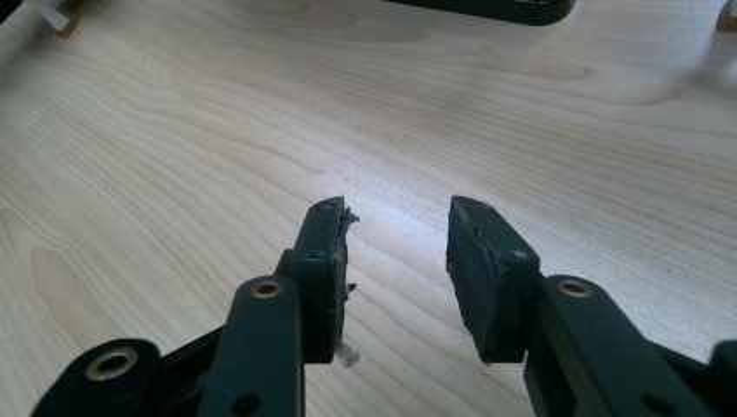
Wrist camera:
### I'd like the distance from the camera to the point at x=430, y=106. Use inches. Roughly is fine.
Approximately 7 inches.

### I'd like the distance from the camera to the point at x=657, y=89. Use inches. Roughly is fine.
Approximately 6 inches.

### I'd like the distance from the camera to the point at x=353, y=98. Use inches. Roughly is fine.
Approximately 8 inches.

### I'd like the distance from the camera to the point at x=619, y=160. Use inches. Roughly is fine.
Approximately 6 inches.

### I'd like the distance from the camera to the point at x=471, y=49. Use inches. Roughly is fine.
Approximately 7 inches.

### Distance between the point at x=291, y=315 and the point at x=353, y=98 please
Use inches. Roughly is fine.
That's roughly 6 inches.

